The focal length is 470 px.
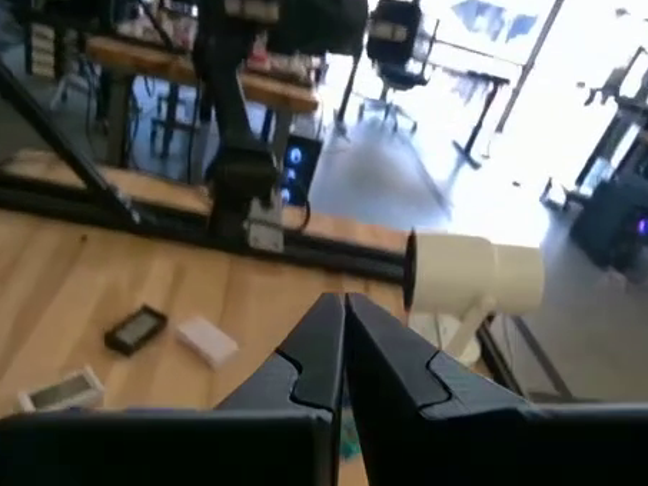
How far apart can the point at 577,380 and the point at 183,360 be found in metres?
2.11

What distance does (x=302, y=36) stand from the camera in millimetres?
385

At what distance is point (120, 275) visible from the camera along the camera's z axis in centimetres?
58.2

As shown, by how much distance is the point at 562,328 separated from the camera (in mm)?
2446

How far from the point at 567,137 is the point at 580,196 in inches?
23.88

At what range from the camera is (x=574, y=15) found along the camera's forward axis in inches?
156.09

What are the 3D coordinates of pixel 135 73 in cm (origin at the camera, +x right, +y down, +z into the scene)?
(-63.0, -56.5, 152.8)

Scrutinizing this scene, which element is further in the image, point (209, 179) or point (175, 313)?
point (209, 179)

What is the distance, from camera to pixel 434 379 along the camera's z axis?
6.6 cm

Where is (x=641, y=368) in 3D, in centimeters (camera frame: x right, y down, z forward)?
(155.2, 61.2, 231.7)

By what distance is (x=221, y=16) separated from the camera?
15.44 inches

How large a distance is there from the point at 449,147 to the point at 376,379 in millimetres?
5036

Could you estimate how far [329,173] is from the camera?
3.39 m

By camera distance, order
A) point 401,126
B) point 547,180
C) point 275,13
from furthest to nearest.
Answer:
point 401,126
point 547,180
point 275,13

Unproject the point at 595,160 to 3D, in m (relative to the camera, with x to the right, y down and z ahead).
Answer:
(2.241, -0.680, 3.903)

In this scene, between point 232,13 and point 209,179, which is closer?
point 232,13

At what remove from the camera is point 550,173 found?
437.4 centimetres

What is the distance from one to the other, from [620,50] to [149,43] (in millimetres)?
3978

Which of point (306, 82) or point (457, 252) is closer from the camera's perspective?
point (457, 252)

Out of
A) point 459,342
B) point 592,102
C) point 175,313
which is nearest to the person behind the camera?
point 175,313

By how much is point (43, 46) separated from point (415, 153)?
3306mm

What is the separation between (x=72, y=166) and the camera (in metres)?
0.60

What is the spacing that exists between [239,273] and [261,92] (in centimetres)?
98.1
